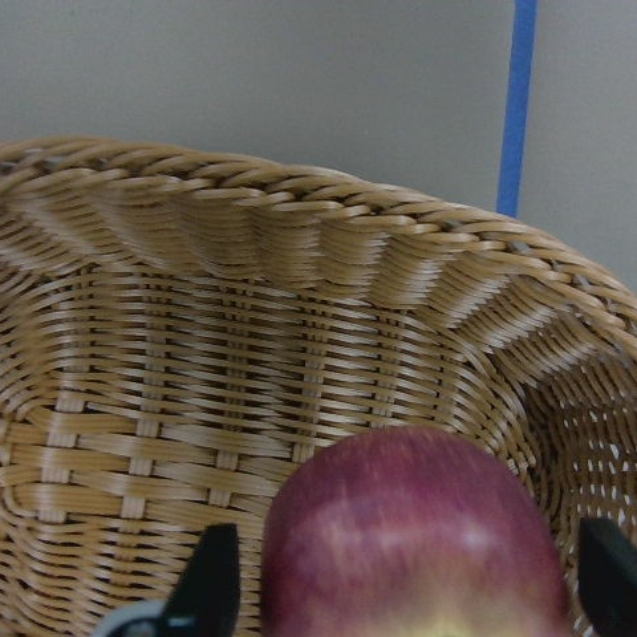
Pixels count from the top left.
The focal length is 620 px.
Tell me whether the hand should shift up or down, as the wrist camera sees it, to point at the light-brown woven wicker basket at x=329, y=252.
I'd say up.
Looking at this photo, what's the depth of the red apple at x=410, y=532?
The red apple at x=410, y=532 sits about 137 mm away.
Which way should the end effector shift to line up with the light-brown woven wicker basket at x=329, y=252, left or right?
Hmm, left.
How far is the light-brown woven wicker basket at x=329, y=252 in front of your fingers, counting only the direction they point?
Around 77 mm to go.
